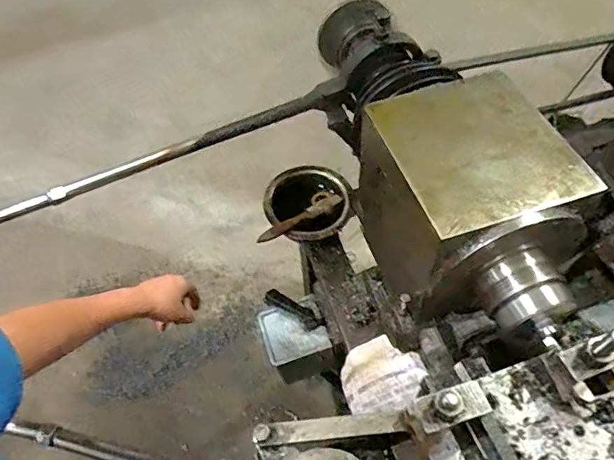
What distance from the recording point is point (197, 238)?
5.471 feet

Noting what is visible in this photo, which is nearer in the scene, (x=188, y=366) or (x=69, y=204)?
(x=188, y=366)

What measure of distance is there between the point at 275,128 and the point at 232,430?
0.91m

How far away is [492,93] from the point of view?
1.567 feet

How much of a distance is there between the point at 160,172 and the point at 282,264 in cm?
51.9

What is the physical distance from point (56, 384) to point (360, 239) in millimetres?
1077

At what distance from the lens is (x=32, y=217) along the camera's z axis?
1.57m

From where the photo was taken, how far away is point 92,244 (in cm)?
165.2

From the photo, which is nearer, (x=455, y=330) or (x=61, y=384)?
(x=455, y=330)

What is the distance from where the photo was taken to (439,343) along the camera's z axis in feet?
1.75

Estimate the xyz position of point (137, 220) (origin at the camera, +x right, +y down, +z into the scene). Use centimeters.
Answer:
(-59.8, -3.3, 169.3)

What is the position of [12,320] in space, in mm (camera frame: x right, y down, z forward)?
(-288, 88, 471)

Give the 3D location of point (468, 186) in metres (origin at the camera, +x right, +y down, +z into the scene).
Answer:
(0.141, -0.038, 0.425)

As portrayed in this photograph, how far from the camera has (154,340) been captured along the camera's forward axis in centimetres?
144.0

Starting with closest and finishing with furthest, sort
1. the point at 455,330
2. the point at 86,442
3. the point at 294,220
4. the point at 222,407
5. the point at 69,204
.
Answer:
the point at 86,442 → the point at 455,330 → the point at 294,220 → the point at 222,407 → the point at 69,204

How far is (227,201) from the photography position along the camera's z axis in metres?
1.71

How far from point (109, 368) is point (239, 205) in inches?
26.05

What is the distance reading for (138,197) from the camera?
5.475 feet

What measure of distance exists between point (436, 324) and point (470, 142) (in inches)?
8.07

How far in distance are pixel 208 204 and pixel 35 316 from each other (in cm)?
123.2

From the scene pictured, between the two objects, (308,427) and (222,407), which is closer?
(308,427)

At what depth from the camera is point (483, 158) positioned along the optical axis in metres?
0.43

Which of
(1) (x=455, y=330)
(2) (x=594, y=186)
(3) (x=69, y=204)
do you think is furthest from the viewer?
(3) (x=69, y=204)
